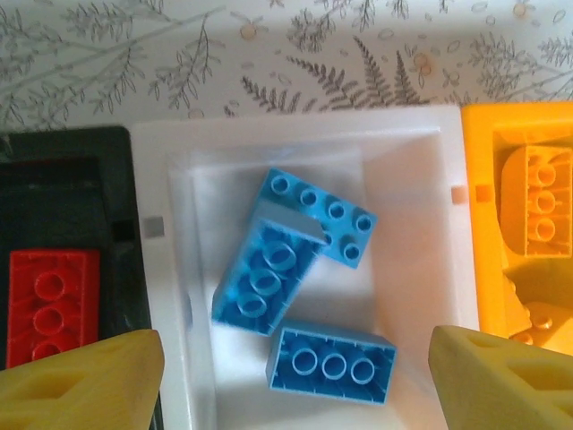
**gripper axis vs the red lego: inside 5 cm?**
No

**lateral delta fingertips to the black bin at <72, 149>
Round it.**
Left: 7 cm

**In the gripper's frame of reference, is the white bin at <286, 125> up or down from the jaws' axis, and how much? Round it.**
Up: 5 cm

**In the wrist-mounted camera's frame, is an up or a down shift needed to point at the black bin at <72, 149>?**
Up

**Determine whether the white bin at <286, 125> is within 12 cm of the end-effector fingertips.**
Yes

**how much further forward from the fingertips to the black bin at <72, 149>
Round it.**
4 cm

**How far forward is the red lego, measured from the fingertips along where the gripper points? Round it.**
5 cm

